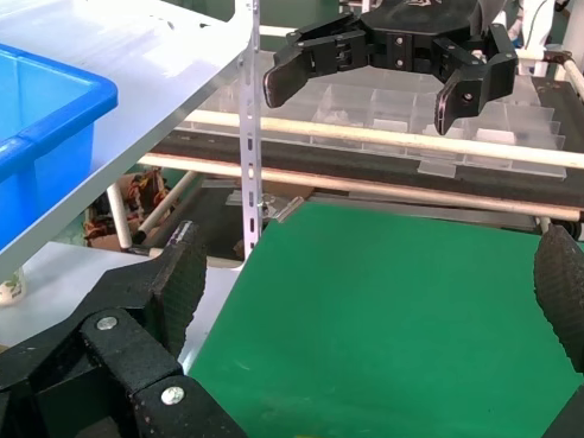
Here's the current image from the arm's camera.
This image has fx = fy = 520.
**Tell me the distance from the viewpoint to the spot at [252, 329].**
approx. 633 millimeters

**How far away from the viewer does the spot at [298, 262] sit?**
approx. 735 millimeters

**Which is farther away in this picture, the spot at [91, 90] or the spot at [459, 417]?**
the spot at [459, 417]

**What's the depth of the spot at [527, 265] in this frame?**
approx. 727 millimeters

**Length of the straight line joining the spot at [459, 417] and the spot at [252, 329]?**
approx. 258 millimeters

